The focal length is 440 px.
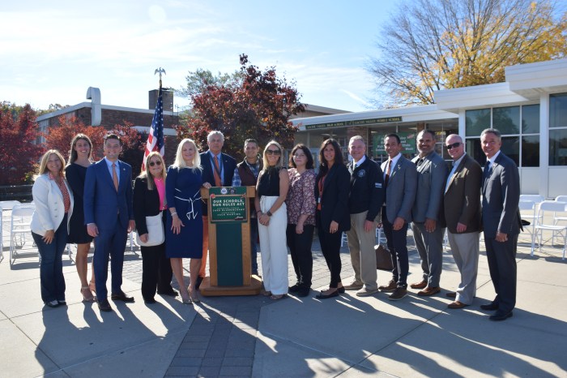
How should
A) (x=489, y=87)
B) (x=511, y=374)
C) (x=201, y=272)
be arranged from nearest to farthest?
(x=511, y=374)
(x=201, y=272)
(x=489, y=87)

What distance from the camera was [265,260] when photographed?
5.64 metres

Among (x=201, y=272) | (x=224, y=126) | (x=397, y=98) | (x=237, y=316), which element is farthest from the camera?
(x=397, y=98)

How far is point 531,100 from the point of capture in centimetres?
1477

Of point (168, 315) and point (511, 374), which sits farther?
point (168, 315)

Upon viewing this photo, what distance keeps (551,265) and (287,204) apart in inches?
169

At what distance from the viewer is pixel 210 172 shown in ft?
20.0

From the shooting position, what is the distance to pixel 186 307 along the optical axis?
5.17m

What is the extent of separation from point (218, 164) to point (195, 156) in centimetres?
82

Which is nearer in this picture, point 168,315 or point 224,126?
point 168,315

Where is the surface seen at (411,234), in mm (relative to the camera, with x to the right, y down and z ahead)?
(2934, 1034, 10164)

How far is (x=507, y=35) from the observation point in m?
25.4

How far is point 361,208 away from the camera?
17.9ft

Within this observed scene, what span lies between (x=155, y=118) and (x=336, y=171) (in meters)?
5.50

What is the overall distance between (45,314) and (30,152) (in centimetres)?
1710

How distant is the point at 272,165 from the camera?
218 inches

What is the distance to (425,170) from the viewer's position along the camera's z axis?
532 cm

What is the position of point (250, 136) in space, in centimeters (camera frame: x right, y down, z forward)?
(-82, -130, 1100)

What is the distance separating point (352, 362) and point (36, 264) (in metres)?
6.26

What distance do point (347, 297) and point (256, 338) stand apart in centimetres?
165

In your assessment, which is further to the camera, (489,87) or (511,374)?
(489,87)

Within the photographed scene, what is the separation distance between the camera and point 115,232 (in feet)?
17.0

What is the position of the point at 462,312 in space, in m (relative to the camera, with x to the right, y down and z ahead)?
(1.95, 1.34, 4.80)
